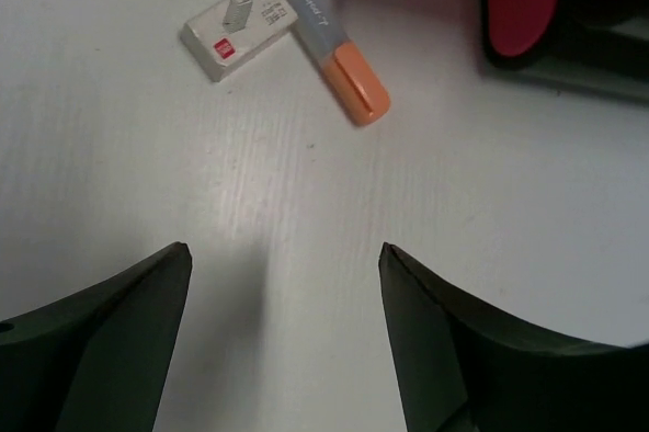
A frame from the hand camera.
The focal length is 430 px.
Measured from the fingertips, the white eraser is 12.6 cm away.
